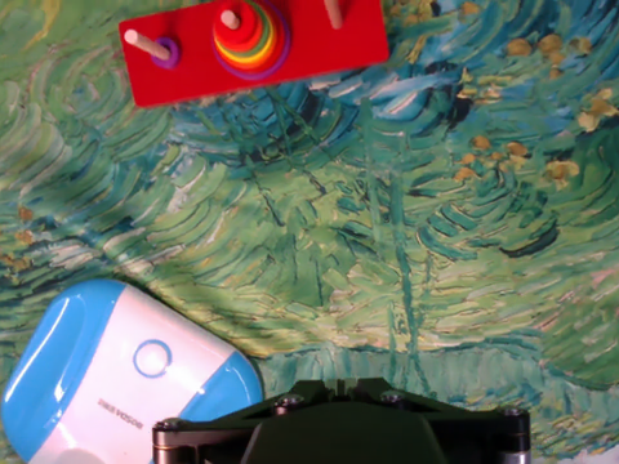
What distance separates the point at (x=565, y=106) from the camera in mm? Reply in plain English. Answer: Its depth is about 394 mm.
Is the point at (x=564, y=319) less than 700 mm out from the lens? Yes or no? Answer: yes
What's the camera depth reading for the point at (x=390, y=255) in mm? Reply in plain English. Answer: That's 419 mm.
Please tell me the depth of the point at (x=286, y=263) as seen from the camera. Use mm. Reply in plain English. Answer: 430 mm.
